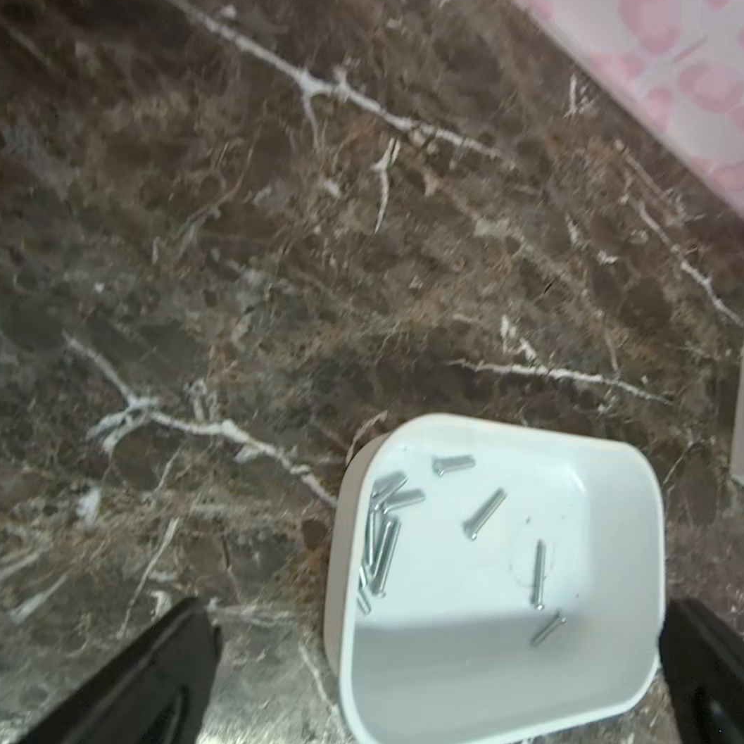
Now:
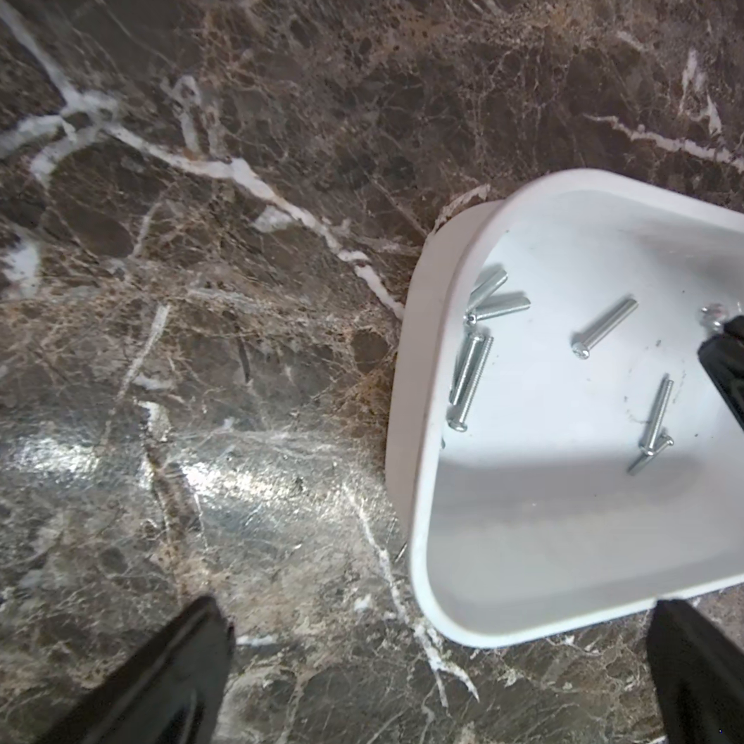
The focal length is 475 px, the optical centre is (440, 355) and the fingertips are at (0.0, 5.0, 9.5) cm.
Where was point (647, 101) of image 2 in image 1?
[481, 348]
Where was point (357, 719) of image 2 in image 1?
out of view
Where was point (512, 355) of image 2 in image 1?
[418, 539]
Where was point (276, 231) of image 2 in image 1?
[249, 460]
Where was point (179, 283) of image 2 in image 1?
[185, 503]
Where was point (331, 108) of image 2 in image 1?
[283, 383]
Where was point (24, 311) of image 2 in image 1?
[84, 535]
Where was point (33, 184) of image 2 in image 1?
[103, 453]
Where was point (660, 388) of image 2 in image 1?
[537, 555]
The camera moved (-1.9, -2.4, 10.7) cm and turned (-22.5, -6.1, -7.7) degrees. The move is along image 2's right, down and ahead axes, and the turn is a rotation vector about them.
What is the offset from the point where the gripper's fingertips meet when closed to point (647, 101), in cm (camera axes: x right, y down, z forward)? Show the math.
Same point in image 1: (481, 348)
Lens distortion: small
With the camera's turn undone = (481, 348) rotated by (22.5, 6.1, 7.7) degrees = (553, 159)
Parallax in x = 553 − 647 = -94 px
Pixels from centre = 553 − 440 = 113 px
Depth = (focal length × move right − pixels from centre × move ahead) ÷ parallax = (475 × (-1.9) − 113 × 10.7) ÷ (-94) = (-902.5 − 1209.1) ÷ (-94) = -2111.6 ÷ (-94) = 22.5 cm
Right of the camera ≈ 9.8 cm
Down from the camera ≈ -11.4 cm
Offset = (right, down, depth) − fingertips = (9.8, -11.4, 22.5) − (0.0, 5.0, 9.5) = (9.8, -16.4, 13.0) cm
Between the fingers? no
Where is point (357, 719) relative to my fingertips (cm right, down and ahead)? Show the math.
Same point in image 1: out of view, so can't triangulate
Estimated depth ≈ 24.6 cm
Right of the camera ≈ -4.2 cm
Down from the camera ≈ 17.7 cm
Offset = (right, down, depth) − fingertips = (-4.2, 17.7, 24.6) − (0.0, 5.0, 9.5) = (-4.2, 12.7, 15.1) cm
Between the fingers? no
